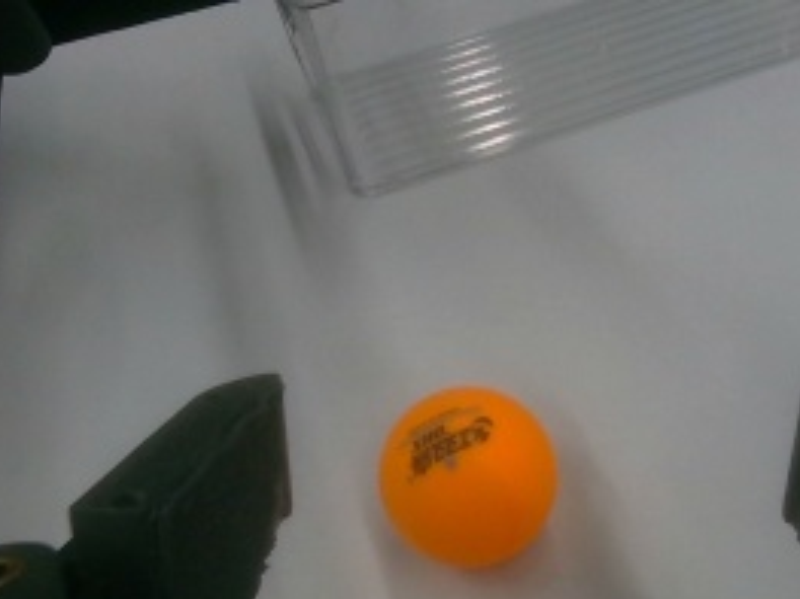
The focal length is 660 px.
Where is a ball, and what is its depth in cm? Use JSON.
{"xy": [469, 475], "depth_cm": 13.0}
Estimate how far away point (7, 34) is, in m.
0.204
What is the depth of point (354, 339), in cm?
20.7
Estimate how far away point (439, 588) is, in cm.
15.7
